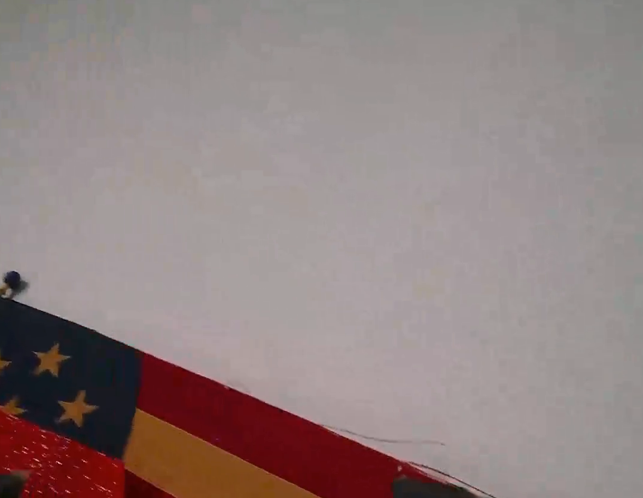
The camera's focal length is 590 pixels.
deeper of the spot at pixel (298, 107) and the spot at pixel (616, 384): The spot at pixel (298, 107)
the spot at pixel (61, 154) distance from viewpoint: 30.0 inches
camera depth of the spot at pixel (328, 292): 21.1 inches
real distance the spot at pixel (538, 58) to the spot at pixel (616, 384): 20.0 inches
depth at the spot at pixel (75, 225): 25.3 inches
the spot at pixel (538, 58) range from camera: 31.9 inches
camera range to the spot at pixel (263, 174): 26.6 inches
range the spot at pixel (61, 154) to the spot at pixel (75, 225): 6.8 inches
